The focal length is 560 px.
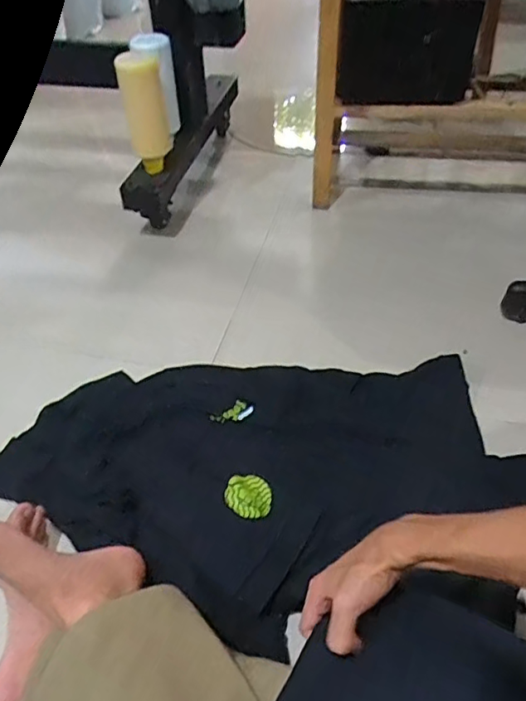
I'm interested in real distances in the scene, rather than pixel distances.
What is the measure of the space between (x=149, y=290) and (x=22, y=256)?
0.331 metres

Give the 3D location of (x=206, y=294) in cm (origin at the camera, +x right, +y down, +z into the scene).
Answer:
(-14.2, -14.0, 140.0)

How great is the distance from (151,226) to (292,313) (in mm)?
408

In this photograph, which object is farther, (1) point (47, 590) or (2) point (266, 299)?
(2) point (266, 299)

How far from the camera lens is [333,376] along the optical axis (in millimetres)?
954

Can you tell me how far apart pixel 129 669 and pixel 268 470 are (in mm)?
350

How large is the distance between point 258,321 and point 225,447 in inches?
21.22

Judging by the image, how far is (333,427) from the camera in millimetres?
888

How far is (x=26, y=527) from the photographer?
707mm

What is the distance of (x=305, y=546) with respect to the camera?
2.430 ft

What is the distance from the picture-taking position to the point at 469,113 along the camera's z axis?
4.658 feet

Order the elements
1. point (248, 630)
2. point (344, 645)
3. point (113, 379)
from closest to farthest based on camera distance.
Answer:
point (344, 645)
point (248, 630)
point (113, 379)

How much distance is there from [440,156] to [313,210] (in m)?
0.437

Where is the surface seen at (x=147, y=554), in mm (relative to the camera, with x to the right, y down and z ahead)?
(-147, 260, 710)

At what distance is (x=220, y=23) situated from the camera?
1.376 m

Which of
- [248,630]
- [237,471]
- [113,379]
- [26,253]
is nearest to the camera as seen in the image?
[248,630]

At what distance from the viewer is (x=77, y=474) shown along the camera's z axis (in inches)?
32.66

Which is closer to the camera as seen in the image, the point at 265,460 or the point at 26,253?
the point at 265,460

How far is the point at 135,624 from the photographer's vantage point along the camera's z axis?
1.841 feet

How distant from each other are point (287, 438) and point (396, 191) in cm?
95.5

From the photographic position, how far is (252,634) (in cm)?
67.8

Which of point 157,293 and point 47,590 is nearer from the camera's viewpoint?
point 47,590

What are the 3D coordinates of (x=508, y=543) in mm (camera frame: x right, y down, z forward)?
(181, 143, 412)
